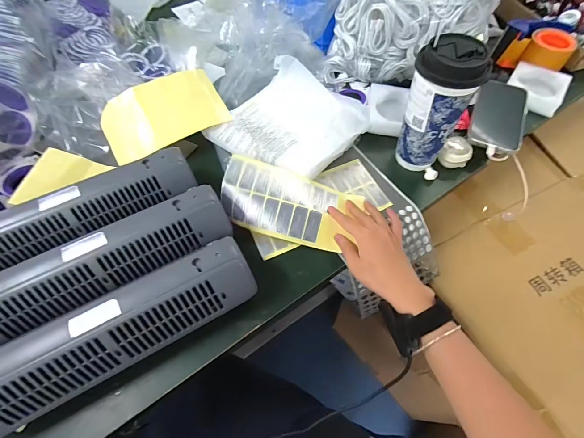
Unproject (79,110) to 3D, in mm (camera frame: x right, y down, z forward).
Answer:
(-352, -180, 536)

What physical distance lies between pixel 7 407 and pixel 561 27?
1.030 m

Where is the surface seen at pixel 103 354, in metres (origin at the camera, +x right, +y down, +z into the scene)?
(-0.191, 0.139, 0.321)

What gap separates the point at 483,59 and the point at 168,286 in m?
0.440

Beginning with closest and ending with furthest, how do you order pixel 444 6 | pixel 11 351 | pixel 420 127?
pixel 11 351
pixel 420 127
pixel 444 6

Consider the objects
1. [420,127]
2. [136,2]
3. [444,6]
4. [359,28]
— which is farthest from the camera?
[136,2]

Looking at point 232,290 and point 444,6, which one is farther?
point 444,6

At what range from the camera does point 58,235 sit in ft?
1.338

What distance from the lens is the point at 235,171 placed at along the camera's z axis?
0.447 metres

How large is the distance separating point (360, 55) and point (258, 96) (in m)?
0.199

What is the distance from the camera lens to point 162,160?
439 mm

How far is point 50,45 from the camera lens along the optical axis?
62.3 centimetres

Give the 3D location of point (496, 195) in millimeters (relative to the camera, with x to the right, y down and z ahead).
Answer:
(385, -45, 559)

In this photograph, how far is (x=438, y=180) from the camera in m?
0.485

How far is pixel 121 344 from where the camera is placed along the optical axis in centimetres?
32.4

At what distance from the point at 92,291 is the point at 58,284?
0.033 m

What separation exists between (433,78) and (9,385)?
547mm

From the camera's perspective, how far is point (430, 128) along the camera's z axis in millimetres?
417

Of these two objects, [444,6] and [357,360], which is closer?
[444,6]

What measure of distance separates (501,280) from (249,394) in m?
0.464

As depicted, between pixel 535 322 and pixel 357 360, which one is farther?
pixel 357 360

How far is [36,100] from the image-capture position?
20.55 inches

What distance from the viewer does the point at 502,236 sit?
528 millimetres
